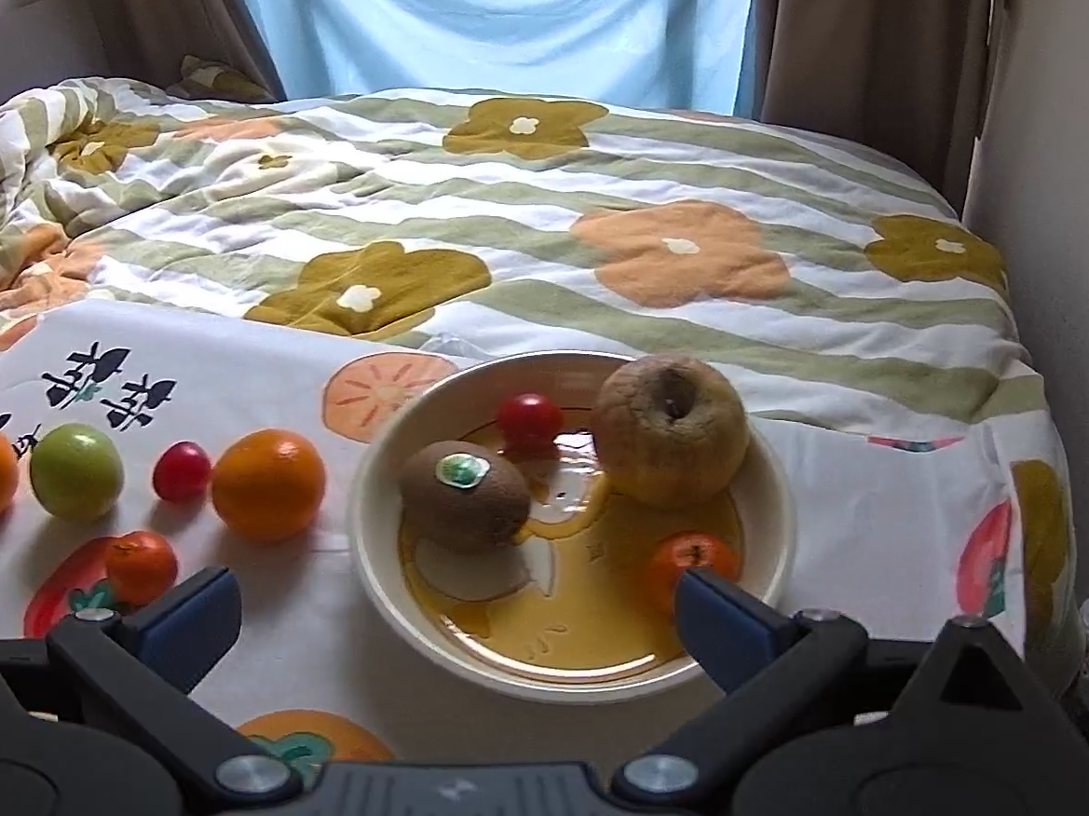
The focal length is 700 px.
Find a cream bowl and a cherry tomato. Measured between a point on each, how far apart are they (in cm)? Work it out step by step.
Cream bowl: pixel (770, 480), depth ≈ 29.7 cm
Cherry tomato: pixel (531, 418), depth ≈ 34.8 cm
Gap in the image plane ≈ 11.1 cm
Depth gap = 34.8 − 29.7 = 5.1 cm
Straight-line distance = √(gap in the image plane² + depth gap²) = √(11.1² + 5.1²) = 12.2 cm
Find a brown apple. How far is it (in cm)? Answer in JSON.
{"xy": [669, 431], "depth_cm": 28.6}
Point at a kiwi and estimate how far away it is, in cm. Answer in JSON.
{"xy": [463, 496], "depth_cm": 29.5}
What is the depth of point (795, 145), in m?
1.04
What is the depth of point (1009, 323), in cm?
64.4
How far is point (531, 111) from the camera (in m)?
1.20
